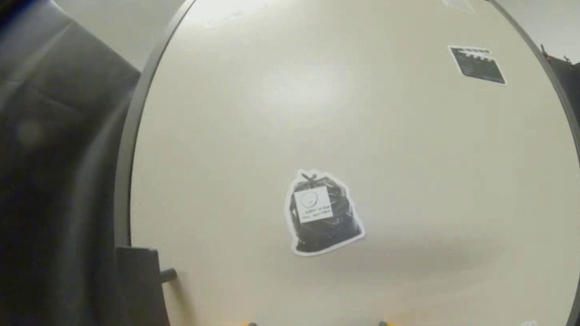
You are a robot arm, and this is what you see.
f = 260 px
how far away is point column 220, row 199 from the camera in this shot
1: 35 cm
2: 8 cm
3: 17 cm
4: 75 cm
3
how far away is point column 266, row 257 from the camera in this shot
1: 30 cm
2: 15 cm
2
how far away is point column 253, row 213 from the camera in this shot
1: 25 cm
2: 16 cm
2
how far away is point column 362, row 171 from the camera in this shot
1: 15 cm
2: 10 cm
1
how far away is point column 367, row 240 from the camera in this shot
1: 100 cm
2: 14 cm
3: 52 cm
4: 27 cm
2
